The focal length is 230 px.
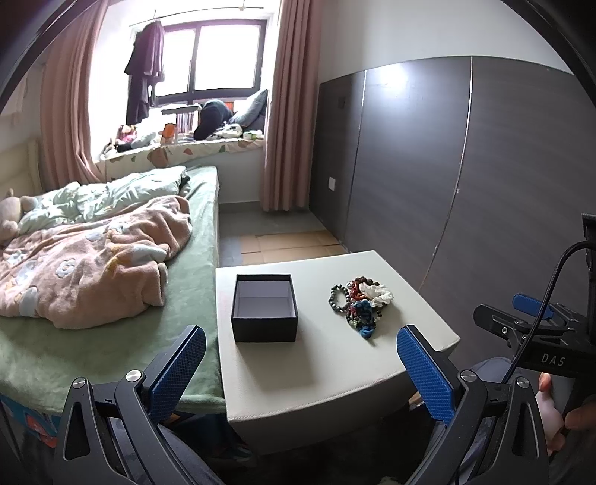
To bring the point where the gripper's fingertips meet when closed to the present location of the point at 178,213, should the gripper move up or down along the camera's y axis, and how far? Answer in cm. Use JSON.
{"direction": "up", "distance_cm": 19.1}

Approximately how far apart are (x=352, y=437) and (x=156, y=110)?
3026 mm

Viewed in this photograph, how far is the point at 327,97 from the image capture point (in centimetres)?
143.5

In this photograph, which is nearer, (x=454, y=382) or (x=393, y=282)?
(x=454, y=382)

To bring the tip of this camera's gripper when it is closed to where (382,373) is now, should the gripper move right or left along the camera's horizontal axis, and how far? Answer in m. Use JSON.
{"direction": "right", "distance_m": 0.130}

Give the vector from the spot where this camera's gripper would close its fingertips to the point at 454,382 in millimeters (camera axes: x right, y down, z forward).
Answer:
(57, 11, -69)

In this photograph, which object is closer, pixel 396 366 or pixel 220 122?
pixel 396 366

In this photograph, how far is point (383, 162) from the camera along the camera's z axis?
103.4 centimetres

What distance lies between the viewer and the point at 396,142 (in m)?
0.907

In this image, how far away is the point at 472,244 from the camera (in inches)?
24.53

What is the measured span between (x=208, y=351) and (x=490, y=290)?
80.7 cm

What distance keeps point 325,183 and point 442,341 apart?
5.088ft

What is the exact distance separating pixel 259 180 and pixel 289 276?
1635mm

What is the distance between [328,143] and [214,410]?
1.717 m

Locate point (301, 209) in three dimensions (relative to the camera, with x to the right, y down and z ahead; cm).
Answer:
(1.9, -45.8, 209.6)

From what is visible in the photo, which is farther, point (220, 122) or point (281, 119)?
point (220, 122)

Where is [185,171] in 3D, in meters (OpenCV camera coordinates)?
(-0.637, -0.489, 1.097)

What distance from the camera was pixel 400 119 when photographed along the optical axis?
842mm

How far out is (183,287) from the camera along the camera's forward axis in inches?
17.80

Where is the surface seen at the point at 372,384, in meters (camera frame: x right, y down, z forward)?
(0.109, 0.187, 0.296)

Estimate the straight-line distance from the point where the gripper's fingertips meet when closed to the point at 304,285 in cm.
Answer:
36.7

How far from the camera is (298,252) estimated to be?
1.471m

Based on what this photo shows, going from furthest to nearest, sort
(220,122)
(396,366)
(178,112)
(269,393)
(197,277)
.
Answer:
(220,122), (178,112), (197,277), (396,366), (269,393)

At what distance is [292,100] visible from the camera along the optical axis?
142.6 cm

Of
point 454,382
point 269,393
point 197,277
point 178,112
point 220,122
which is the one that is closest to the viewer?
point 454,382

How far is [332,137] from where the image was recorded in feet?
4.864

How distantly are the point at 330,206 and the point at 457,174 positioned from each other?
3.623ft
